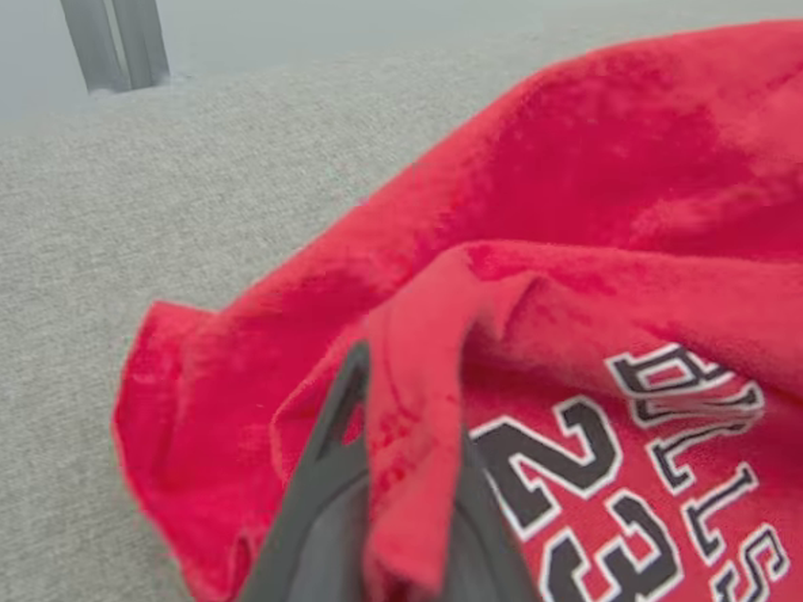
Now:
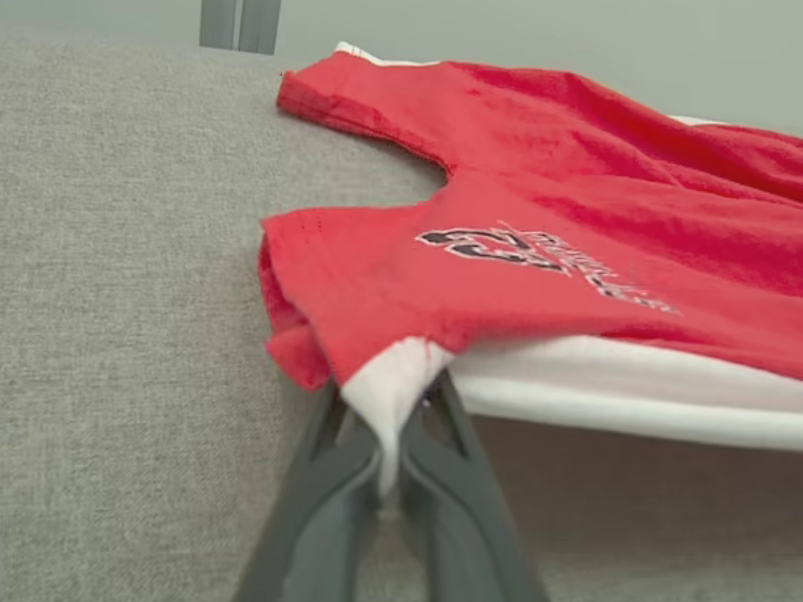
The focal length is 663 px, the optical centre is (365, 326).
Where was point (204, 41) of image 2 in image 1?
[90, 85]
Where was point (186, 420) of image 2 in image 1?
out of view
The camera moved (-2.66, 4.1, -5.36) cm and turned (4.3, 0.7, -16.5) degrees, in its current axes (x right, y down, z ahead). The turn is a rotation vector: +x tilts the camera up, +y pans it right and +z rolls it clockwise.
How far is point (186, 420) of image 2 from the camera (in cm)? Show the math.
Same point in image 1: out of view, so can't triangulate
Depth by eye ≈ 16.8 cm
